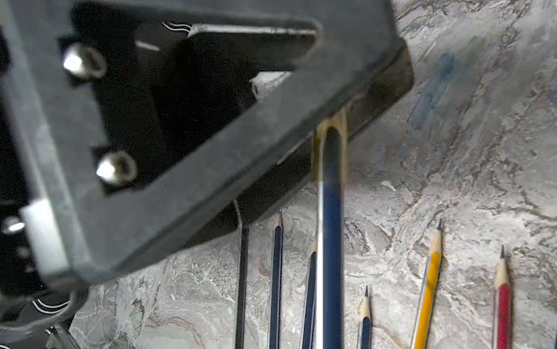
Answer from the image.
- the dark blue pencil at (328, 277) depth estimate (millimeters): 89
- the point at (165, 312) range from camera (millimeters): 424
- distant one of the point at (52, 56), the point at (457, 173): point at (457, 173)
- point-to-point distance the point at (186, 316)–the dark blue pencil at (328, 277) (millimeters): 330
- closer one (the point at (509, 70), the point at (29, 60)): point at (29, 60)
